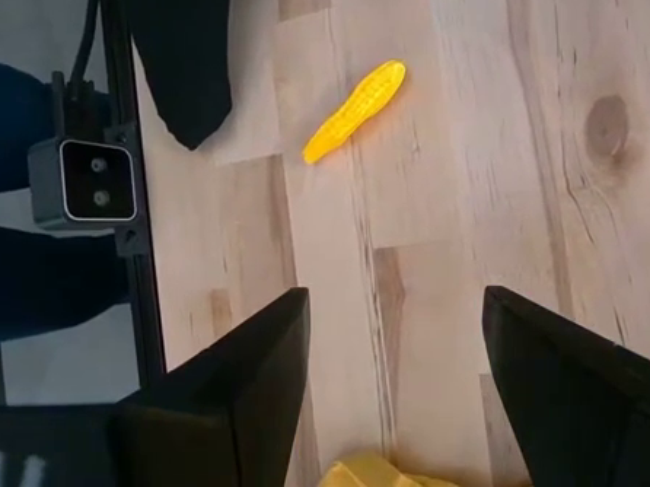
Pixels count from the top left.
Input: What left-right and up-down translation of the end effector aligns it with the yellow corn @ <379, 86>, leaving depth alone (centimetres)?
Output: Translate 0.1 cm left and 3.8 cm up.
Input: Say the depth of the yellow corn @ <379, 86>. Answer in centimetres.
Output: It's about 22.1 cm away.
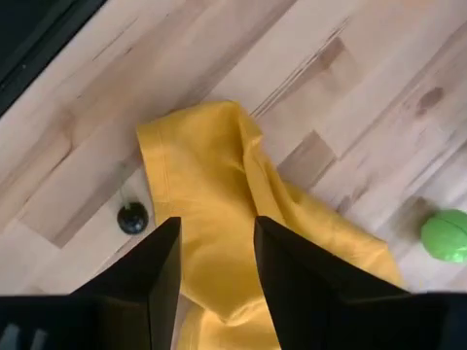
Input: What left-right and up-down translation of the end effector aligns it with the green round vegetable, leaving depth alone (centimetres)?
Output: Translate 23.4 cm right and 9.7 cm down.
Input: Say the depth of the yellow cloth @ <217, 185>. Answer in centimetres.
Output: It's about 24.7 cm away.
